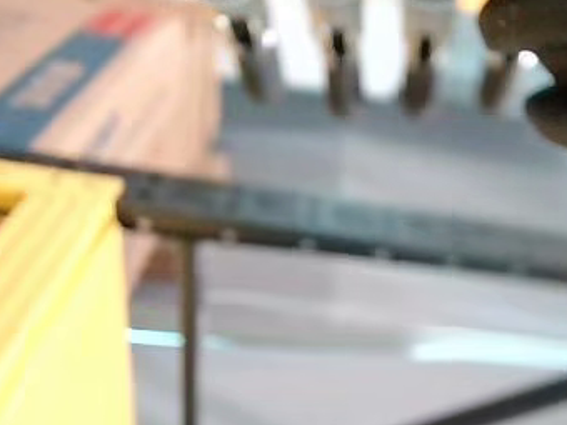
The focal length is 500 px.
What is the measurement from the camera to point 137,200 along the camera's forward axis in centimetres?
37.4

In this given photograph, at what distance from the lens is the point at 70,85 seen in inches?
25.36

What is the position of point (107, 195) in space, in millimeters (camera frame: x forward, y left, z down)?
(366, 118, -11)

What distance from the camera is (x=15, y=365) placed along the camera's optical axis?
0.27m

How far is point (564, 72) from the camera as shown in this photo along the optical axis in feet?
0.22

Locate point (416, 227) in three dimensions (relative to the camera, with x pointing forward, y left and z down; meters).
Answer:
(0.400, -0.109, 0.013)

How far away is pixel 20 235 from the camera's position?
1.079 ft

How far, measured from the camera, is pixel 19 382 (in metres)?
0.27

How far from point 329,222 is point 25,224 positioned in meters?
0.20

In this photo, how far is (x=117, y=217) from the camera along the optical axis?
1.230 ft

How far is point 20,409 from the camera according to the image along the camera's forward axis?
0.908 feet

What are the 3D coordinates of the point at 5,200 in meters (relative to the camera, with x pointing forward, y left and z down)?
(0.364, 0.179, -0.008)

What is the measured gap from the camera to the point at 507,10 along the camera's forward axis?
6.5 cm
